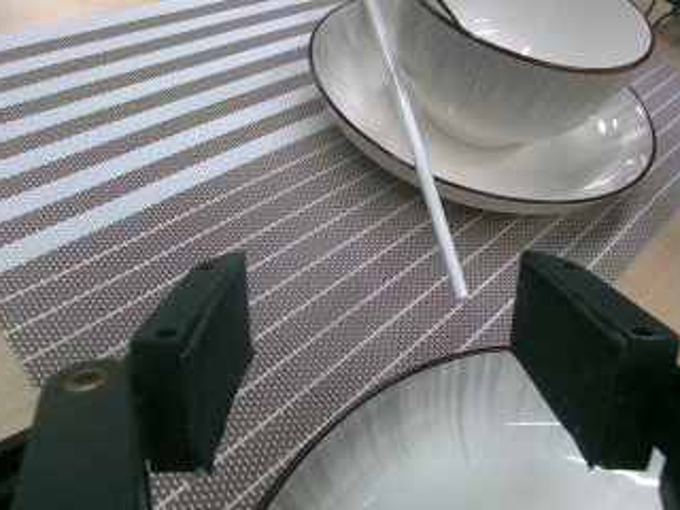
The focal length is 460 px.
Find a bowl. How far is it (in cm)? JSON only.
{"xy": [511, 73], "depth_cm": 17.5}
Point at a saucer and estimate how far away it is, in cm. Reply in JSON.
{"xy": [557, 175], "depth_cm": 23.6}
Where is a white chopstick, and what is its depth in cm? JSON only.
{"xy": [451, 253], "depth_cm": 15.5}
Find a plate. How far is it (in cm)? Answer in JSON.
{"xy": [451, 440], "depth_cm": 13.3}
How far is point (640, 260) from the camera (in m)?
0.222
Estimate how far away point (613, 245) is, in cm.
22.5
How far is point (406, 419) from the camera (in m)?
0.126
